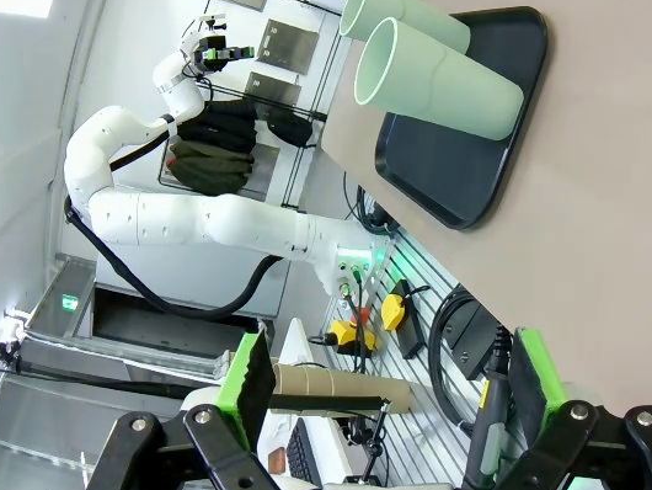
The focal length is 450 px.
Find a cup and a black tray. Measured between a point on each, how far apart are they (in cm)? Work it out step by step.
Cup: at (409, 74), depth: about 37.1 cm
Black tray: at (447, 169), depth: about 55.0 cm
Gap in the image plane: about 8.6 cm
Depth gap = 55.0 - 37.1 = 17.9 cm
Total distance = sqrt(gap in the image plane^2 + depth gap^2) = sqrt(8.6^2 + 17.9^2) = 19.9 cm
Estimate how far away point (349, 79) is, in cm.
101.5
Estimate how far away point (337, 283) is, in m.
1.001
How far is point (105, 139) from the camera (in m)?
0.857
